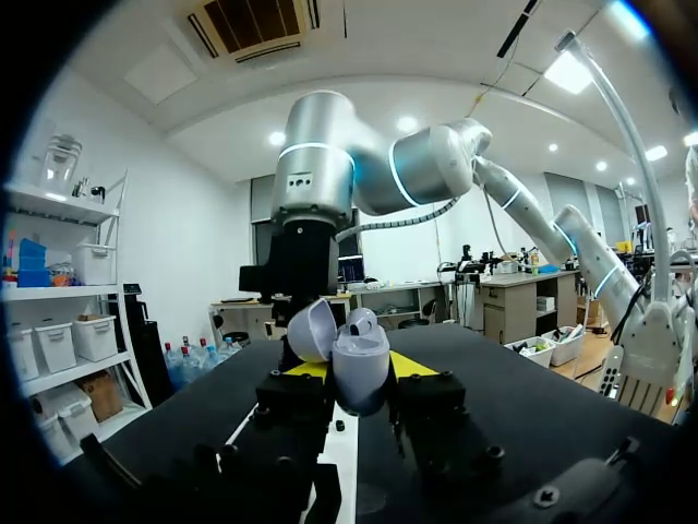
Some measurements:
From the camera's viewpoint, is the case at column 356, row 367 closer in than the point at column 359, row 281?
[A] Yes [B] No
[A] Yes
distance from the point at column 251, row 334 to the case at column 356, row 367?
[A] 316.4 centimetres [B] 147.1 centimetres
[A] 316.4 centimetres
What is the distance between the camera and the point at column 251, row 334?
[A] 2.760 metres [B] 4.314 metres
[A] 2.760 metres
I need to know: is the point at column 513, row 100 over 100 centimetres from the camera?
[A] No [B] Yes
[B] Yes
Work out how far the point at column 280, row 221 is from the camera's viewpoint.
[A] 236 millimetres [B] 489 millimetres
[A] 236 millimetres
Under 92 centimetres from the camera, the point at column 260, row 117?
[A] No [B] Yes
[A] No
